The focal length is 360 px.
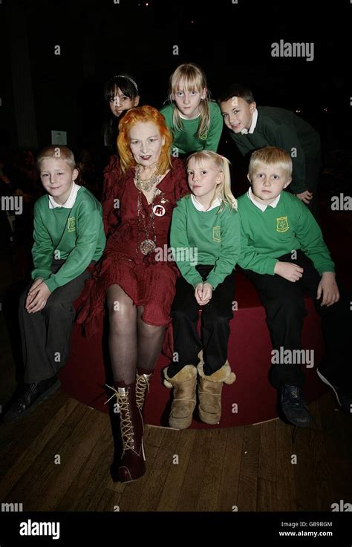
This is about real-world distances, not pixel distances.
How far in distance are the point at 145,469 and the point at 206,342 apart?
2.23ft

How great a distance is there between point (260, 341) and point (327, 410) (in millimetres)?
710

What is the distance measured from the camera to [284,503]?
1.66 metres

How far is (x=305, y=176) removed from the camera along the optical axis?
109 inches

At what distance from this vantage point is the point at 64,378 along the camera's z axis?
2.29 meters

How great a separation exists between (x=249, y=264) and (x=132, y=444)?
1.12m

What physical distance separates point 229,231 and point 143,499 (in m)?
1.40

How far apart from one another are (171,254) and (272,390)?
37.7 inches

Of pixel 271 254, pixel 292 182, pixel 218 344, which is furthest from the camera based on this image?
pixel 292 182

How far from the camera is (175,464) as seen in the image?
186 centimetres

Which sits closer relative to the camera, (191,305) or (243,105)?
(191,305)

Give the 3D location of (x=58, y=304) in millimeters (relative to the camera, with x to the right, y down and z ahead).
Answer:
(-622, 165, 1899)

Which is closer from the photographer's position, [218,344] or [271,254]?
[218,344]

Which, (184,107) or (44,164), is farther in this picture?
(184,107)

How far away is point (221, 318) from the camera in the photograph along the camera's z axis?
68.7 inches

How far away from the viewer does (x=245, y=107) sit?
2.35 metres

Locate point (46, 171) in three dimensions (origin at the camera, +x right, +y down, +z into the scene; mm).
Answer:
(-703, -552, 1950)

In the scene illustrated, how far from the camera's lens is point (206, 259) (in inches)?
81.7

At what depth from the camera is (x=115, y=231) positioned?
2.12m

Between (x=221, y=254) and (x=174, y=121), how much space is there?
1069mm

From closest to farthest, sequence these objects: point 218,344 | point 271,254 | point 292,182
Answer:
1. point 218,344
2. point 271,254
3. point 292,182

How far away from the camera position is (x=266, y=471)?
5.93ft

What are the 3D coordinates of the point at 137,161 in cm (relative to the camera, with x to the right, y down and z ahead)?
(-22, -63, 202)
